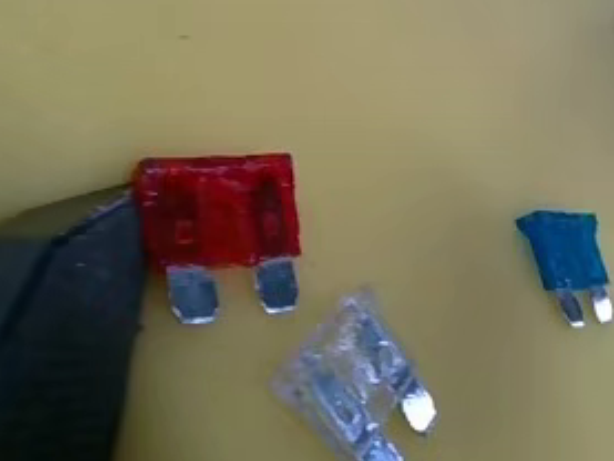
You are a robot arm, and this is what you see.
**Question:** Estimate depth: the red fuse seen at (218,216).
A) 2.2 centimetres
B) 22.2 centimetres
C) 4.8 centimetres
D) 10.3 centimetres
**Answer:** D)

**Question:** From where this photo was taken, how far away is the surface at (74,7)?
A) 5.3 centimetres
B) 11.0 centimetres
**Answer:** B)

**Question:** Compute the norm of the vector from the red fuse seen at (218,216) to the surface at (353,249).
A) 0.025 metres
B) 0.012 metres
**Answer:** A)

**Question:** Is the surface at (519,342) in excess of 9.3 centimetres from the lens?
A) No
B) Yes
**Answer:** B)

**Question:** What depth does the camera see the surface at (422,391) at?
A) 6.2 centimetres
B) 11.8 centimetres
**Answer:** B)

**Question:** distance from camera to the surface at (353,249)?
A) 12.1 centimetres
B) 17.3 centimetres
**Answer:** A)

